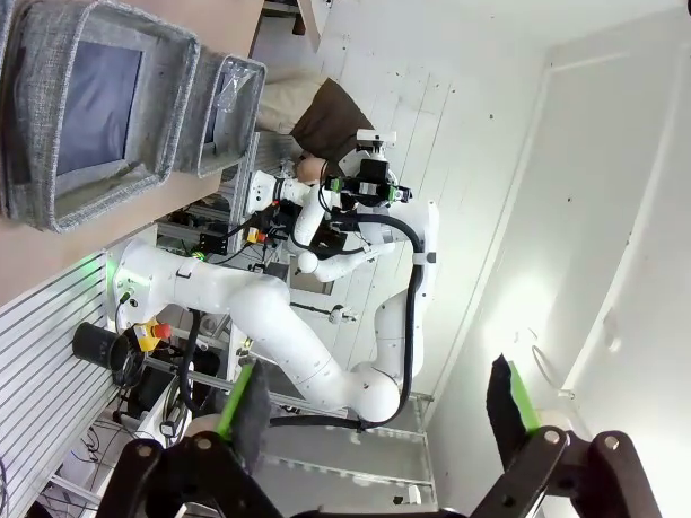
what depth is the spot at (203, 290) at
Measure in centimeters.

About 85.5 centimeters

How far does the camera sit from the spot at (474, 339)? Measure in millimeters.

About 3613 millimeters

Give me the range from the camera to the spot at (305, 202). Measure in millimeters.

About 1962 millimeters

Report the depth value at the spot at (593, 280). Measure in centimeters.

About 213.8 centimeters

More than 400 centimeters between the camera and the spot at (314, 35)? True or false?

False

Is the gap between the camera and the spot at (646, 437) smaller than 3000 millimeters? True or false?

True

